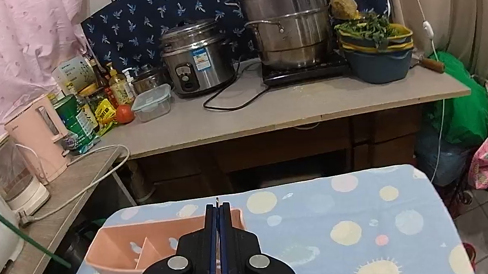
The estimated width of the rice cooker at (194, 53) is 0.230 m.
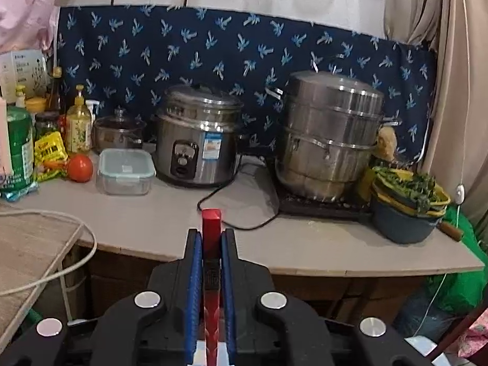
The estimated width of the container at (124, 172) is 0.149 m.
